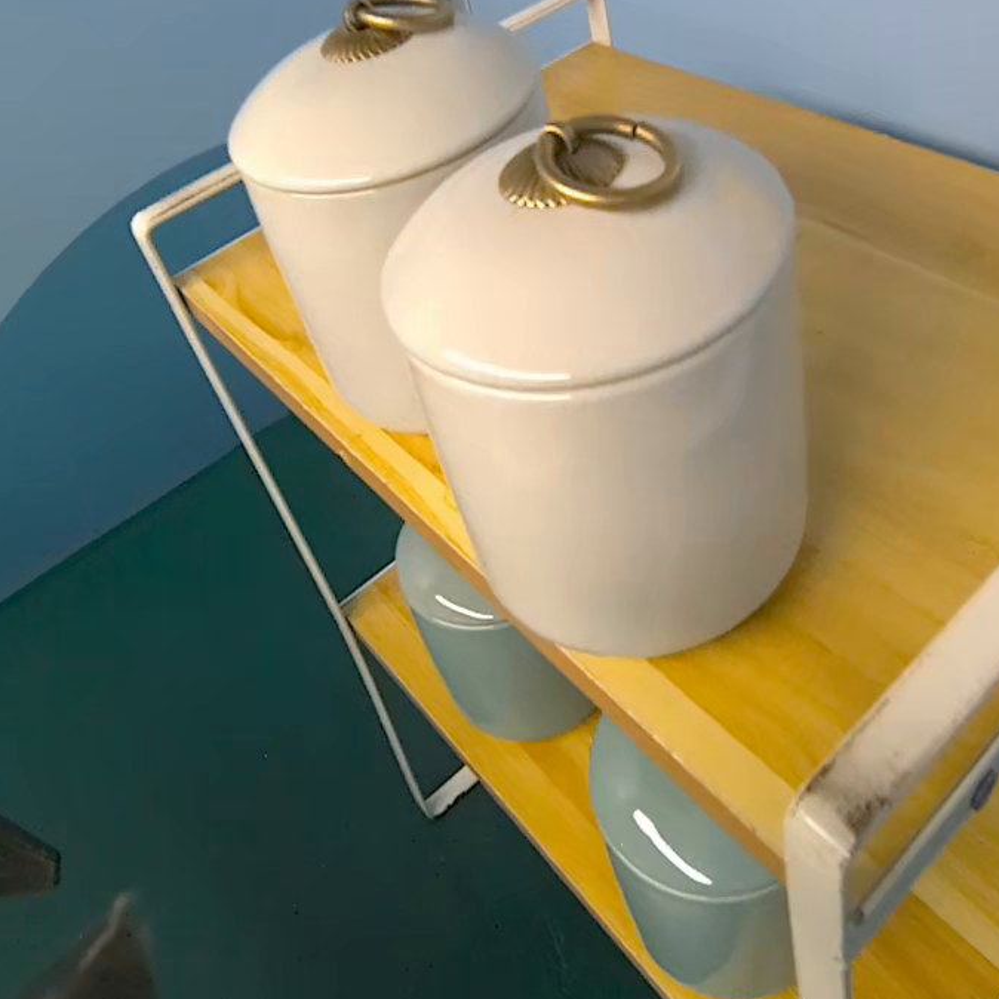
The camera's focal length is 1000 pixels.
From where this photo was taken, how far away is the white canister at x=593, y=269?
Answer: Roughly 157 mm.
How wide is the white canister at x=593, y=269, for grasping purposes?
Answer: Roughly 66 mm.
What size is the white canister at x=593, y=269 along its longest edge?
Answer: Roughly 93 mm.
